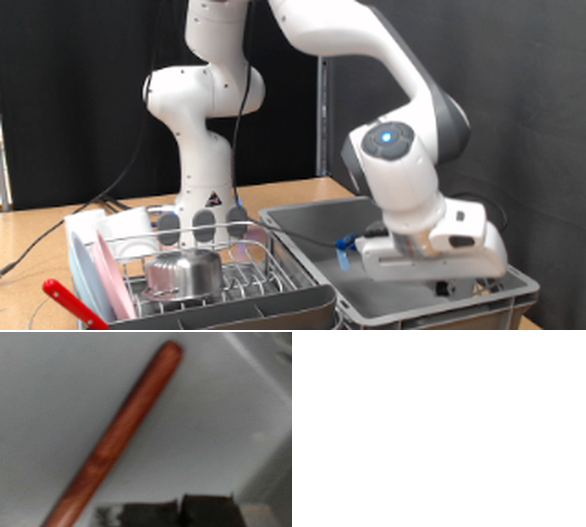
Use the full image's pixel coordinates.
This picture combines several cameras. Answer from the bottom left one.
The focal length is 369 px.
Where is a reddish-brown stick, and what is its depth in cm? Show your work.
Position in the image: (115, 436)
Edge pixels: (106, 432), (126, 445)
Size in pixels = √((126 − 106)² + (445 − 432)²) = 24 px
Physical size ≈ 1.1 cm
Depth = focal length × physical size / size in pixels = 369 × 1.1 / 24 = 16.9 cm
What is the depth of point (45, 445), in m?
0.159
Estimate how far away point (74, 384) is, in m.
0.164
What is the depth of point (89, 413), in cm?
16.5
